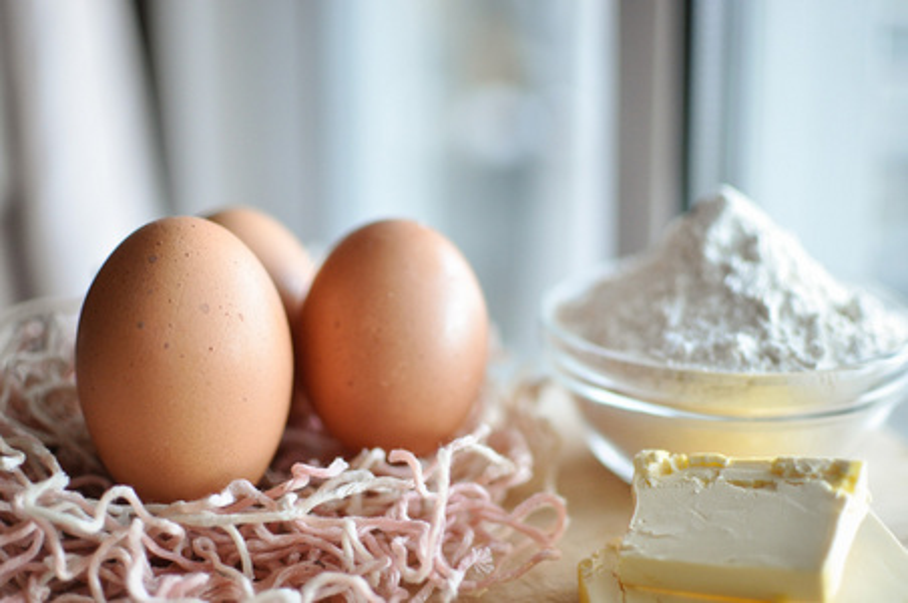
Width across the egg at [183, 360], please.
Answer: About 0.044 m.
